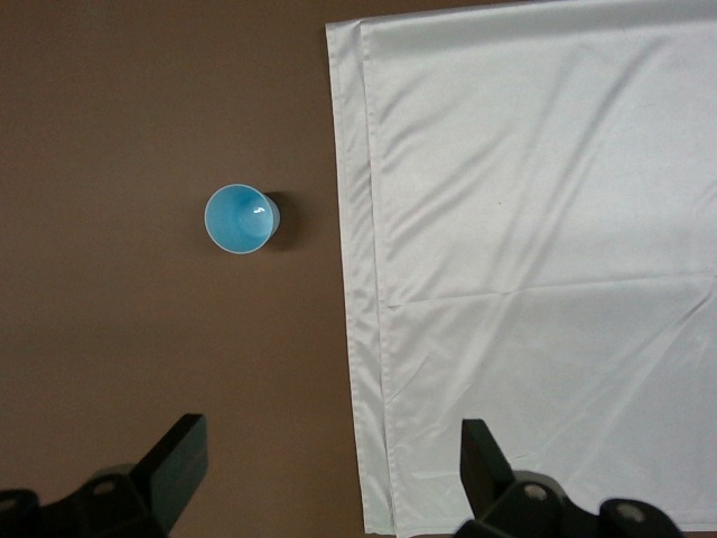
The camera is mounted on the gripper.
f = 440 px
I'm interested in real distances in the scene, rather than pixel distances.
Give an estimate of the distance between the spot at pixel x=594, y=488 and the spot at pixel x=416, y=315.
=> Approximately 35.4cm
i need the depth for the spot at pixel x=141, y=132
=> Approximately 54.4cm
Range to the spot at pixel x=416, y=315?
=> Approximately 57.0cm
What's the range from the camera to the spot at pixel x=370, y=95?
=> Approximately 52.7cm
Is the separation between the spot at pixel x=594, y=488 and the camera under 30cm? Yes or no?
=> No
